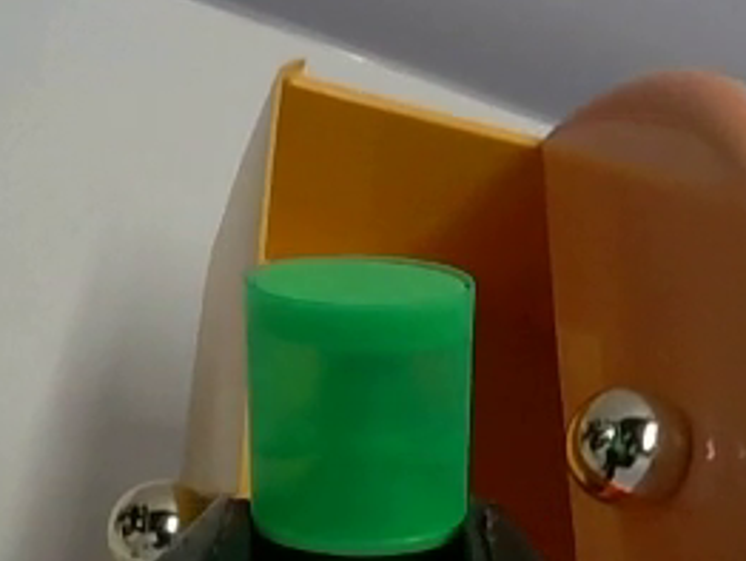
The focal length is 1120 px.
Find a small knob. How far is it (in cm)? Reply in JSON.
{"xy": [630, 439], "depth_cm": 20.0}
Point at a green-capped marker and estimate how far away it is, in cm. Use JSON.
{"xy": [360, 340], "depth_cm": 11.9}
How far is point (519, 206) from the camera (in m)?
0.308
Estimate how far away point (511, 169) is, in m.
0.296
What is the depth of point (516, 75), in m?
0.590
